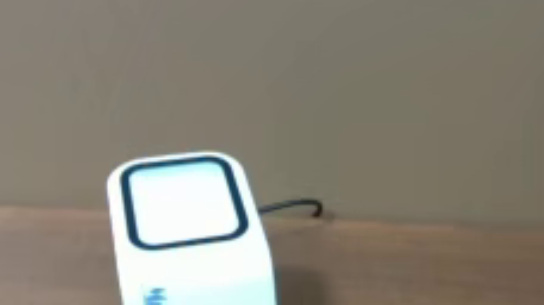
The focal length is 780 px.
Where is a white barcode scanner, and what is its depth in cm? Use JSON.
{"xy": [187, 232], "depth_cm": 46.4}
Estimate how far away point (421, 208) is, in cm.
63.3
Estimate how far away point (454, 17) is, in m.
0.561
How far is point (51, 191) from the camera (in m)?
0.680
